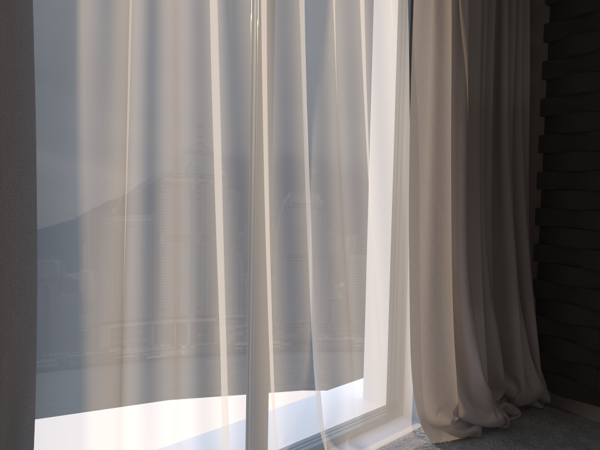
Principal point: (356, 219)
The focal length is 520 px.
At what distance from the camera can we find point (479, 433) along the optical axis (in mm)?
2460

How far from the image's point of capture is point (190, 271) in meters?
1.58

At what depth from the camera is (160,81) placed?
145 cm

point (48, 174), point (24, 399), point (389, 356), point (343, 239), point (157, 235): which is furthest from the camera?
point (389, 356)

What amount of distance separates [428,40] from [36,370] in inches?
74.1

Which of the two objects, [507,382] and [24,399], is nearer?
[24,399]

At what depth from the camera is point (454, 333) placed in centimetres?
250

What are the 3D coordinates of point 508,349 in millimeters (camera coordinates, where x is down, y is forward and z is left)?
(674, 2680, -787)

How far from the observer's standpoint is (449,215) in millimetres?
2364

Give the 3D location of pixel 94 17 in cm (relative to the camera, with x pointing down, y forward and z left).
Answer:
(-53, 134, 68)

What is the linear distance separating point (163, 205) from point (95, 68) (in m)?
0.40

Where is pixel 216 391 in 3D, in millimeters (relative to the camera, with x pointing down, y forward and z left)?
(535, 1605, 437)

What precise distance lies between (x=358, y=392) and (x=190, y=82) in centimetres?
141

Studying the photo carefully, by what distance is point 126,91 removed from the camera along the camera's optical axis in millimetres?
1370

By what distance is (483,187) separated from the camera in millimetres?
2571

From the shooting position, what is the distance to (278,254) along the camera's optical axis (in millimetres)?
1858

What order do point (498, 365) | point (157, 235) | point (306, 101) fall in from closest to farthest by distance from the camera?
1. point (157, 235)
2. point (306, 101)
3. point (498, 365)

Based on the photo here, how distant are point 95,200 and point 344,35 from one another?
112cm

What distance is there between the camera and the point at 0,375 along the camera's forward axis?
1.14m

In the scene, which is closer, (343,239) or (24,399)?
(24,399)

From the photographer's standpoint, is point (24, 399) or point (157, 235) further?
point (157, 235)

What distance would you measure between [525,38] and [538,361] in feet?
5.85

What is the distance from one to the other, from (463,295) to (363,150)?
86 cm
